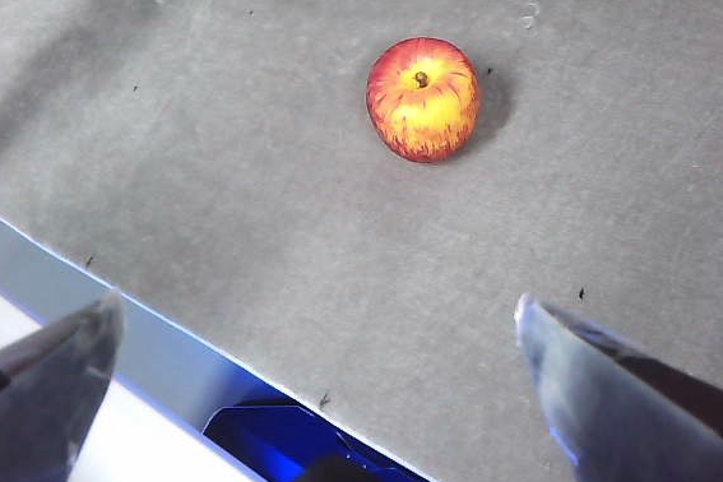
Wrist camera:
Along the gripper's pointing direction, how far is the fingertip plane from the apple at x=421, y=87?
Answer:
Still 0.236 meters.
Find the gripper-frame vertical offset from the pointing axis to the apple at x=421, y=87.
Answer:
Offset is 0.010 meters up.
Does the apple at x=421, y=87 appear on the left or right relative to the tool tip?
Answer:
Easy: right.
